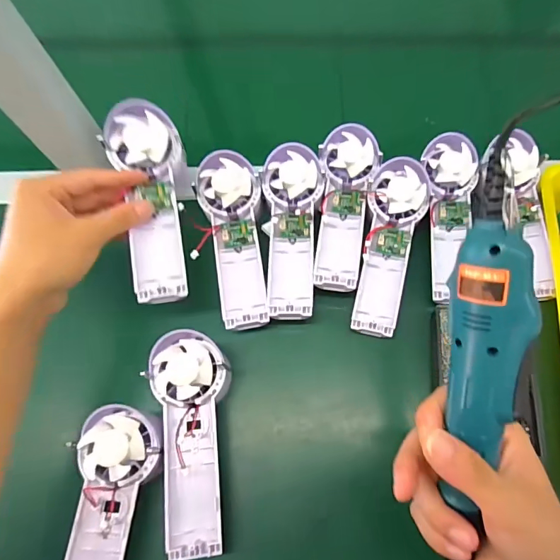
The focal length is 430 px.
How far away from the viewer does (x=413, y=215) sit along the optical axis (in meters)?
0.420

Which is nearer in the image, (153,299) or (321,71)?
(153,299)

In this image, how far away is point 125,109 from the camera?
0.406m

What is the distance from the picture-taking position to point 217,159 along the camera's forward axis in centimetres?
44.7

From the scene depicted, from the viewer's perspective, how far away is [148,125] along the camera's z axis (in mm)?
408

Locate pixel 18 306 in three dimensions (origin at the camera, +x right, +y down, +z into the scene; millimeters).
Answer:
(-175, 19, 325)

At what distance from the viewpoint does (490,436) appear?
0.697 feet

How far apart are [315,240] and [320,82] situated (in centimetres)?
79.7

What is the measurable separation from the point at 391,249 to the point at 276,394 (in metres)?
0.179

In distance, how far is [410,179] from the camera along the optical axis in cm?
41.5

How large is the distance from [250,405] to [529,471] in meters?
0.246

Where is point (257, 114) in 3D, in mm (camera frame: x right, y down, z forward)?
(-40, -388, 1039)

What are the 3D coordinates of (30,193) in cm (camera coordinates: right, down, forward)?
(-17.8, -6.3, 34.9)

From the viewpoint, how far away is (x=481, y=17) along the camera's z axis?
101.8 cm

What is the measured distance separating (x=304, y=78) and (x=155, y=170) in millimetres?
782

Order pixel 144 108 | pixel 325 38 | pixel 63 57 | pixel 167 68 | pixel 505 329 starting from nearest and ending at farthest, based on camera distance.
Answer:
pixel 505 329 < pixel 144 108 < pixel 63 57 < pixel 167 68 < pixel 325 38

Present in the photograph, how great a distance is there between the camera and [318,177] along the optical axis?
43.8 cm

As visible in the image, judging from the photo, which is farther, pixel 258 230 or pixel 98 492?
pixel 258 230

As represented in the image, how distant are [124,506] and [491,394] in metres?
0.299

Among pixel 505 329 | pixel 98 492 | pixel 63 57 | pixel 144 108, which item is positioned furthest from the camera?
pixel 63 57

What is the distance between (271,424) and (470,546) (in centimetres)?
20.5

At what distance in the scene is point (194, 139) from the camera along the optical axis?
97.3 cm

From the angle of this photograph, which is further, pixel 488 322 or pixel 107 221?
pixel 107 221
